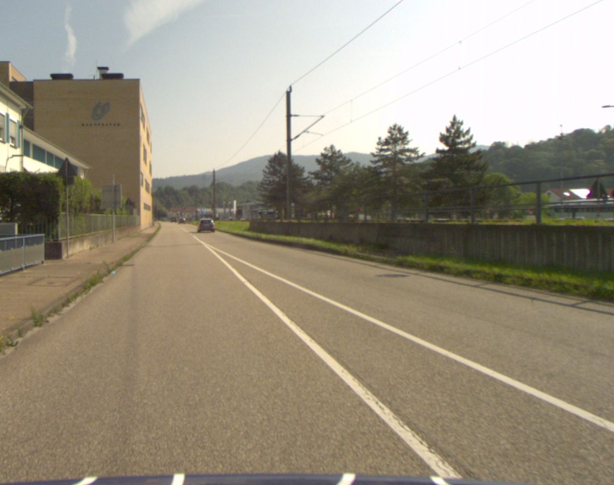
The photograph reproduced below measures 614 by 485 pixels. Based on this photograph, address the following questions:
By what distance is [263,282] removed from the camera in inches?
502

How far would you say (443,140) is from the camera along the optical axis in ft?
166

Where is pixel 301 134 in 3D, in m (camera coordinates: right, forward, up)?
(-0.71, 35.20, 7.39)

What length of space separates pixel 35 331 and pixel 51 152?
3590 cm

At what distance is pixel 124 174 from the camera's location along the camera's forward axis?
57.1m

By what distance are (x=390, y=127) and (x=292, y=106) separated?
29.4 m

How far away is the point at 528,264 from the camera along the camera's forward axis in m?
13.0

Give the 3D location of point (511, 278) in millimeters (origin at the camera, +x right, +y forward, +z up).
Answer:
(4007, 11894, -734)

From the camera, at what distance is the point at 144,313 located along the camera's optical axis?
8.68 metres

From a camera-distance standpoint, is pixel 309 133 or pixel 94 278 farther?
pixel 309 133

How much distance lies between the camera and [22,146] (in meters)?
26.4

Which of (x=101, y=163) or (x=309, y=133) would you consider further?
(x=101, y=163)

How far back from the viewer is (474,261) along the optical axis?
14793mm

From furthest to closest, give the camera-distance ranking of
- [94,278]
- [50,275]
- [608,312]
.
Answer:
1. [50,275]
2. [94,278]
3. [608,312]

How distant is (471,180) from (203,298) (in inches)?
1601

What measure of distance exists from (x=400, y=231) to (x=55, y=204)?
12355 mm

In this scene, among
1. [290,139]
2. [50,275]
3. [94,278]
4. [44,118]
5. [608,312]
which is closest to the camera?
[608,312]

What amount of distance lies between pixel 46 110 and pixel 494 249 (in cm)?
5582

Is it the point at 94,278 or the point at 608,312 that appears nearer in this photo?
the point at 608,312

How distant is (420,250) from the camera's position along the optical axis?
1757 centimetres

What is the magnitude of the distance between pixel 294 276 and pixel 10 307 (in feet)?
25.2

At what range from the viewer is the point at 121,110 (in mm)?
56651

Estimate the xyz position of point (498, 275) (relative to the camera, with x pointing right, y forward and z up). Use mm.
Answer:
(3887, 12270, -679)
